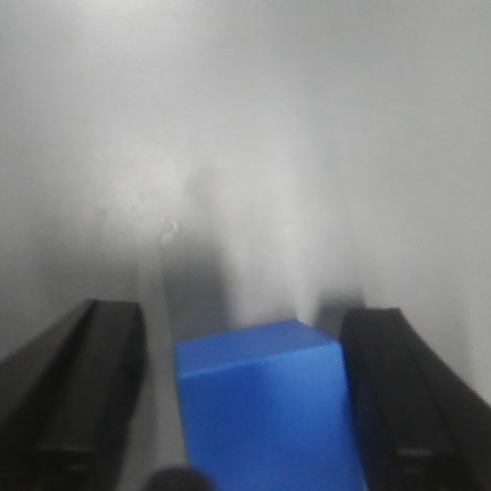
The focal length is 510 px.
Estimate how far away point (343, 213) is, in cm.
13.6
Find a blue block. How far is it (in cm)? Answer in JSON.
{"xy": [264, 398], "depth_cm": 10.1}
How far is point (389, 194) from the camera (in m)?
0.138
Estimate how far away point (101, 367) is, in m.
0.092
